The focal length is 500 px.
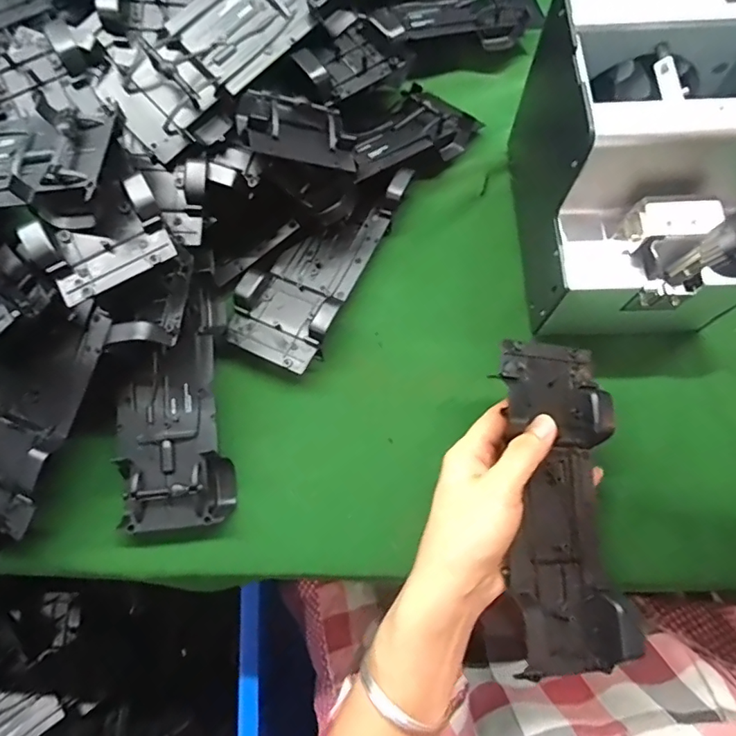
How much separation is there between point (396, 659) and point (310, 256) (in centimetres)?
28.7

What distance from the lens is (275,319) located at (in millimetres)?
376

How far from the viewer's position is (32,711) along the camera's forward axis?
0.53 meters

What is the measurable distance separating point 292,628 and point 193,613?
0.489 ft

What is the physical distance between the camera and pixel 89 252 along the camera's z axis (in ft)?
1.02

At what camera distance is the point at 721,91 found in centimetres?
33.2

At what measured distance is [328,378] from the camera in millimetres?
378

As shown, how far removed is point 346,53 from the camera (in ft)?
1.22

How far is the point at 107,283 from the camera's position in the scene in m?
0.31

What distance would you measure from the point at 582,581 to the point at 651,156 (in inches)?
10.06

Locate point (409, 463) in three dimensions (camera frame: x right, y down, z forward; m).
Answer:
(0.030, 0.069, 0.359)

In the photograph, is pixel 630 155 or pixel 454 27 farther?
pixel 454 27

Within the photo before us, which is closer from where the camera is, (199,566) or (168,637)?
(199,566)

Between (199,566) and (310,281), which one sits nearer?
(199,566)

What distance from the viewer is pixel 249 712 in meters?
0.47

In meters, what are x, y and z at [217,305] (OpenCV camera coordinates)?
(-0.113, -0.047, 0.378)

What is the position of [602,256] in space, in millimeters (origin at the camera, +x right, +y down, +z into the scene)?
(150, -72, 320)

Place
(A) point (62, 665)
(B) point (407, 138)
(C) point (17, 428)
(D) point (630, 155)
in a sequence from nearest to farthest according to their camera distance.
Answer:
1. (D) point (630, 155)
2. (C) point (17, 428)
3. (B) point (407, 138)
4. (A) point (62, 665)

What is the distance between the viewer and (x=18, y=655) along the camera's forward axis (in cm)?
57.4

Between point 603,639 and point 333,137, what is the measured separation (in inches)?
14.27

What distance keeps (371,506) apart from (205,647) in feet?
1.33

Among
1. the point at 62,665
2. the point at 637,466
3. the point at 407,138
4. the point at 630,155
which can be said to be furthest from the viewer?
the point at 62,665

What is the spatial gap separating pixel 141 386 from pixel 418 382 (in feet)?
0.65
